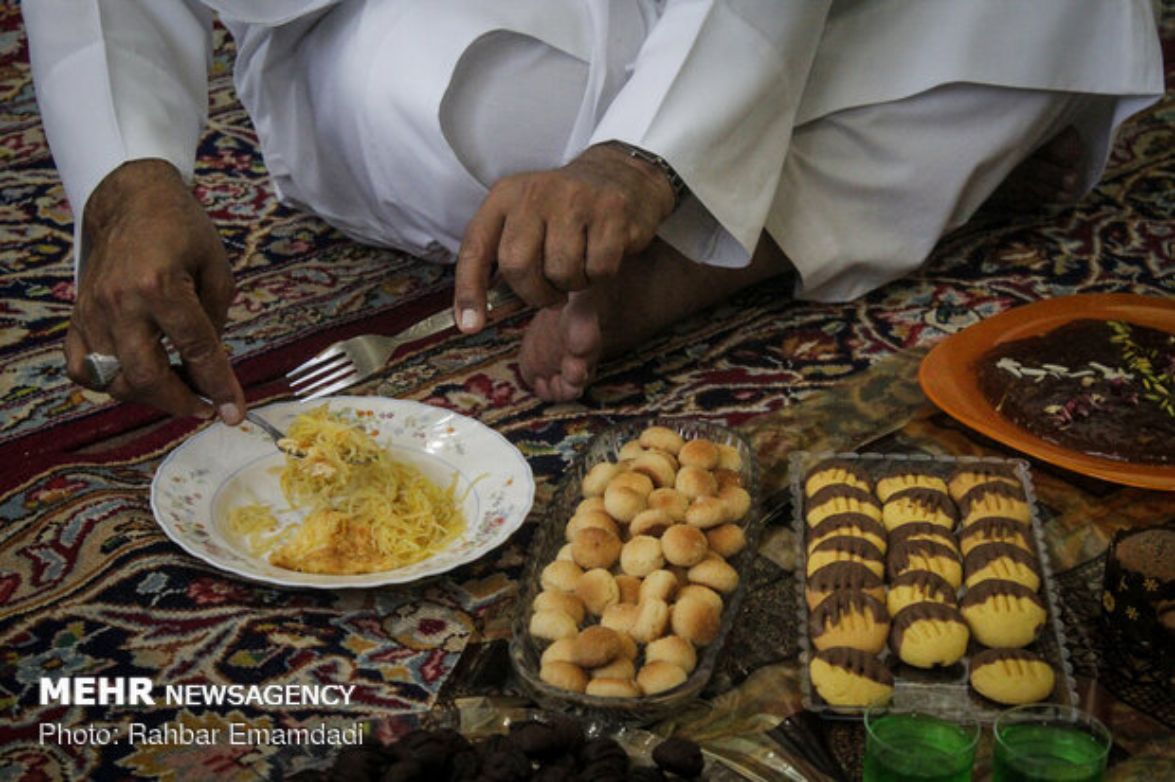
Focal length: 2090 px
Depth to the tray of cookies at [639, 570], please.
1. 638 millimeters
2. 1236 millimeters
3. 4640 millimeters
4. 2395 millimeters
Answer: 2. 1236 millimeters
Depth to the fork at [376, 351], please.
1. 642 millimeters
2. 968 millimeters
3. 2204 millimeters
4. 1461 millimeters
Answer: 4. 1461 millimeters
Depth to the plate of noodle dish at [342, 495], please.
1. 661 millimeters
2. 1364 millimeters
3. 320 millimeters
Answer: 2. 1364 millimeters
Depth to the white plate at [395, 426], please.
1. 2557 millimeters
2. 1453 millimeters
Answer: 2. 1453 millimeters
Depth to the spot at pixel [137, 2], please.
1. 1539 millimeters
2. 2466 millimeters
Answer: 1. 1539 millimeters
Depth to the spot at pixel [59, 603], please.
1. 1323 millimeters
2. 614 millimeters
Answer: 1. 1323 millimeters
